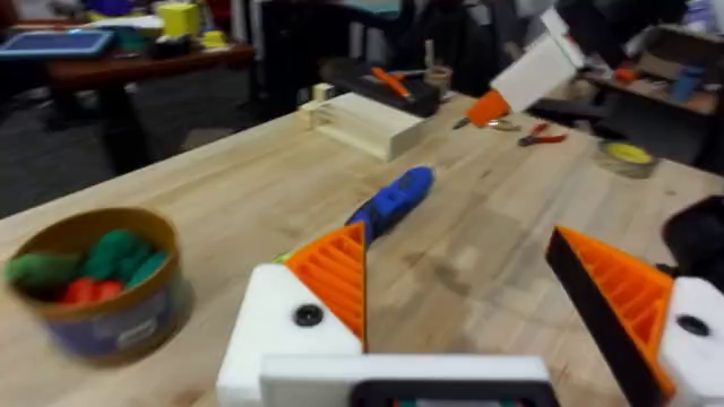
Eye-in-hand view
nearest to cam (point (375, 228)|the bucket at (97, 282)) - The bucket at (97, 282)
depth at point (101, 103) - 144.9 centimeters
farther target (point (325, 129), point (226, 96)) - Point (226, 96)
farther item, point (79, 62) vs point (474, 170) - Point (79, 62)
